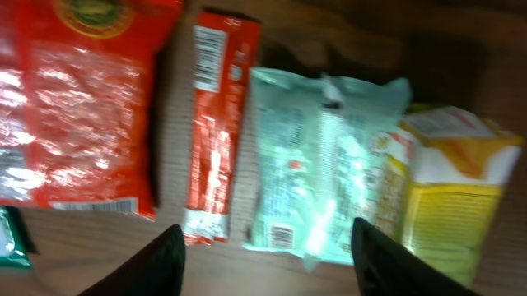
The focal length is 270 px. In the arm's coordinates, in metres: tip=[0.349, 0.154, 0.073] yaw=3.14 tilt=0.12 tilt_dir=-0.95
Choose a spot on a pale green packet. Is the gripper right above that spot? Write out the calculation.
Pale green packet: pixel (299, 202)
Going straight down, the gripper lands at: (268, 175)
Gap right in the picture ≈ 0.018 m
Gap up in the picture ≈ -0.016 m
Picture right, in the arm's axes = (cos(yaw), sin(yaw)) = (cos(3.14), sin(3.14)) = (-1.000, 0.002)
Picture up, in the arm's axes = (-sin(yaw), cos(yaw)) = (-0.002, -1.000)
Move = gap right × picture right + gap up × picture up = 0.018 × (-1.000, 0.002) + (-0.016) × (-0.002, -1.000) = (-0.018, 0.016) m
Goal = tip + move = (0.349, 0.154) + (-0.018, 0.016) = (0.331, 0.170) m
Length of the move = √((-0.018)² + 0.016²) = 0.024 m
Lined up (within 0.02 m)? 0.024 ≥ 0.02, so no
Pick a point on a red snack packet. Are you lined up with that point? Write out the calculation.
Red snack packet: pixel (226, 34)
Going straight down, the gripper lands at: (268, 175)
Gap right in the picture ≈ -0.024 m
Gap up in the picture ≈ 0.074 m
Picture right, in the arm's axes = (cos(yaw), sin(yaw)) = (cos(3.14), sin(3.14)) = (-1.000, 0.002)
Picture up, in the arm's axes = (-sin(yaw), cos(yaw)) = (-0.002, -1.000)
Move = gap right × picture right + gap up × picture up = -0.024 × (-1.000, 0.002) + 0.074 × (-0.002, -1.000) = (0.024, -0.074) m
Goal = tip + move = (0.349, 0.154) + (0.024, -0.074) = (0.373, 0.080) m
Length of the move = √(0.024² + (-0.074)²) = 0.078 m
Lined up (within 0.02 m)? 0.078 ≥ 0.02, so no
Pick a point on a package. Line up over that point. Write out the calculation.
Package: pixel (453, 151)
Going straight down, the gripper lands at: (268, 175)
Gap right in the picture ≈ 0.077 m
Gap up in the picture ≈ 0.026 m
Picture right, in the arm's axes = (cos(yaw), sin(yaw)) = (cos(3.14), sin(3.14)) = (-1.000, 0.002)
Picture up, in the arm's axes = (-sin(yaw), cos(yaw)) = (-0.002, -1.000)
Move = gap right × picture right + gap up × picture up = 0.077 × (-1.000, 0.002) + 0.026 × (-0.002, -1.000) = (-0.077, -0.026) m
Goal = tip + move = (0.349, 0.154) + (-0.077, -0.026) = (0.272, 0.128) m
Length of the move = √((-0.077)² + (-0.026)²) = 0.081 m
Lined up already (within 0.02 m)? 0.081 ≥ 0.02, so no
